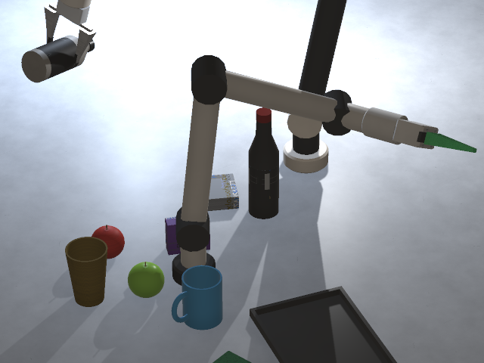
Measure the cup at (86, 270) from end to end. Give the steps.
Real span: about 12.8 cm
Edges: (86, 237), (86, 306)
Span in the image = 306 - 237 = 69 px
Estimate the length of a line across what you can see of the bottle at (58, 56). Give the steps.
Real span: about 6.3 cm
Edges: (52, 42), (64, 71)
Span in the image = sqrt((64 - 52)^2 + (71 - 42)^2) = 31 px
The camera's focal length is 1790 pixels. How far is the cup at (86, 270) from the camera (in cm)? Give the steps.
Depth = focal length * real span / span in the image = 1790 * 12.8 / 69 = 332.1 cm
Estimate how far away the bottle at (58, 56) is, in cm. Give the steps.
Depth = focal length * real span / span in the image = 1790 * 6.3 / 31 = 363.8 cm
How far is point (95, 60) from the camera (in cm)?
404.4
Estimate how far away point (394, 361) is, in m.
3.141
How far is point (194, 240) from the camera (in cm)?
328.8
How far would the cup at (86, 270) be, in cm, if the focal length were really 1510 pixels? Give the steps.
Depth = focal length * real span / span in the image = 1510 * 12.8 / 69 = 280.1 cm
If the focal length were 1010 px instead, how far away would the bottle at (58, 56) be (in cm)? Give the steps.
Depth = focal length * real span / span in the image = 1010 * 6.3 / 31 = 205.3 cm
